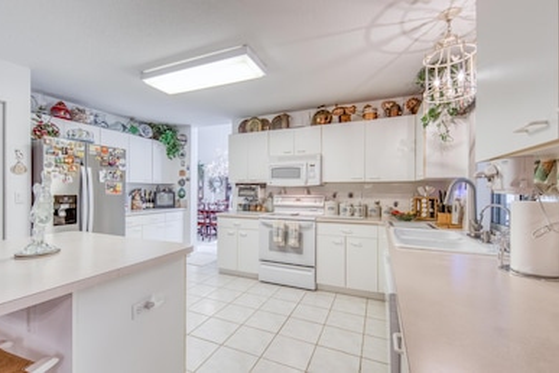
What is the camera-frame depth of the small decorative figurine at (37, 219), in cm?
131.5
